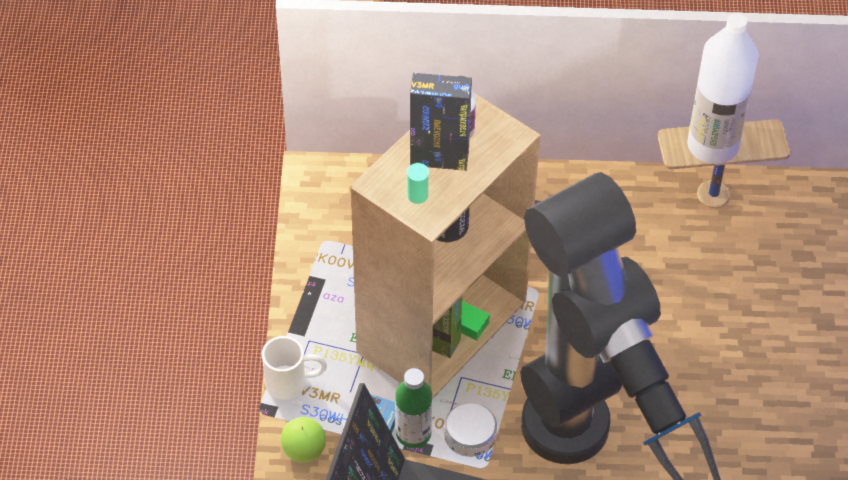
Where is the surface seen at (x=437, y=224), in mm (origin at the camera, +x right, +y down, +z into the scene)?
(20, -23, 3044)

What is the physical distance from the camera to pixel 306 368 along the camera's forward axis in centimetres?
342.9

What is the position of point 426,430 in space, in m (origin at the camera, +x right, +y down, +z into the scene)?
(0.004, 0.304, 3.313)

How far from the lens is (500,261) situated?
3464 mm

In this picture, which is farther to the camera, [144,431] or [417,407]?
[144,431]

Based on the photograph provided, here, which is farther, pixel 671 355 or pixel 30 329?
pixel 30 329

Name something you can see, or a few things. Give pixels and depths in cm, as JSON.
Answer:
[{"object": "bottle", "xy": [723, 93], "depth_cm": 334.9}]

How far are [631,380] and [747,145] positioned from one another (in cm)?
68.4

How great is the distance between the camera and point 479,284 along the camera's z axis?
3.522 meters

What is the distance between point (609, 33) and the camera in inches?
141.15

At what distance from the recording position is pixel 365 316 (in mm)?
3335

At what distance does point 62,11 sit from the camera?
4934mm

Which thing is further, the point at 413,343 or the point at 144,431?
the point at 144,431

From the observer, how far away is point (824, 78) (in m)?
3.663

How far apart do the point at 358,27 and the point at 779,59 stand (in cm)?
73.6

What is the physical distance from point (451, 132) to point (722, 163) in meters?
0.661

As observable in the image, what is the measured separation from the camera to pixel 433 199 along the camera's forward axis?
3.070m

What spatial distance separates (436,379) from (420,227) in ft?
1.465
